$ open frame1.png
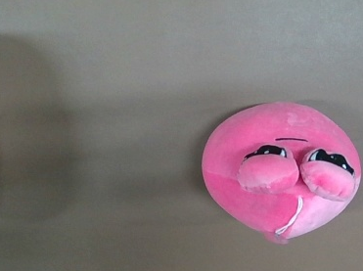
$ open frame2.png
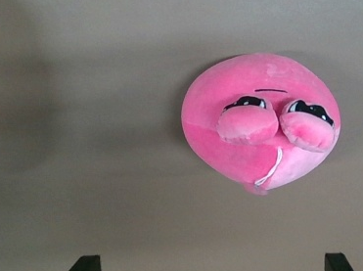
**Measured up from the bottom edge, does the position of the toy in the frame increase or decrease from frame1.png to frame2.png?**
Increase.

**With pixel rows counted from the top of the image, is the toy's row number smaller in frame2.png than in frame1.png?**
Yes.

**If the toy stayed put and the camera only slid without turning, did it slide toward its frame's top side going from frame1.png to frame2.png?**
No.

